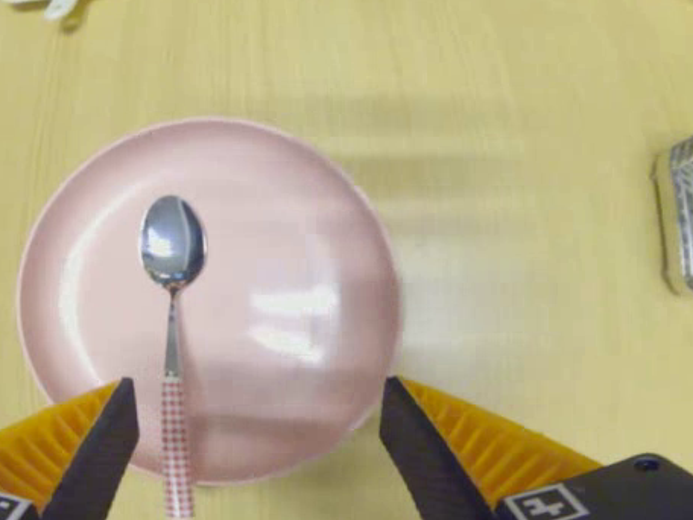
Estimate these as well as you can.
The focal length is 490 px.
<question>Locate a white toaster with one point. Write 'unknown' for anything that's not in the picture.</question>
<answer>unknown</answer>
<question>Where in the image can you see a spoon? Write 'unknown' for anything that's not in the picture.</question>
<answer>column 172, row 275</answer>
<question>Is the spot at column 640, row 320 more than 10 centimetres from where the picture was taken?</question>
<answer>Yep</answer>
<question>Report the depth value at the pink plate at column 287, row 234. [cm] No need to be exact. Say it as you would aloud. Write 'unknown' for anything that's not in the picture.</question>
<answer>Twenty-six centimetres</answer>
